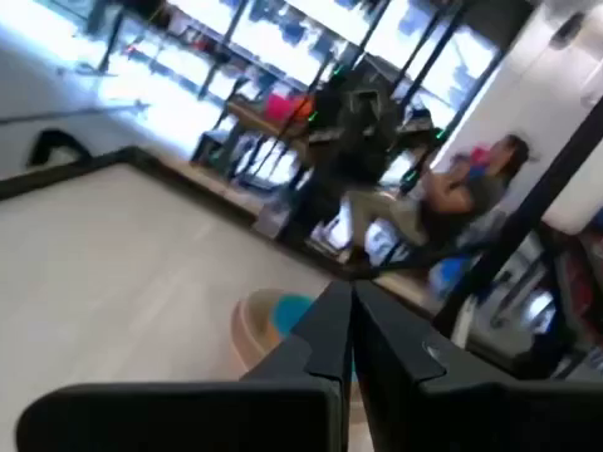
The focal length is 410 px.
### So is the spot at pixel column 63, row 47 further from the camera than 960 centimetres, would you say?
no

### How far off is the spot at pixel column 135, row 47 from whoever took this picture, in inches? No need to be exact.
about 155 inches

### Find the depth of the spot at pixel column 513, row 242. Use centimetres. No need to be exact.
about 77 centimetres

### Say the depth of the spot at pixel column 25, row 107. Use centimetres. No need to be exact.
about 285 centimetres

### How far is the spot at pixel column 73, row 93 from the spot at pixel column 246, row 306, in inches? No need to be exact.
about 155 inches

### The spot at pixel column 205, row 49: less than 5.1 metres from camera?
yes

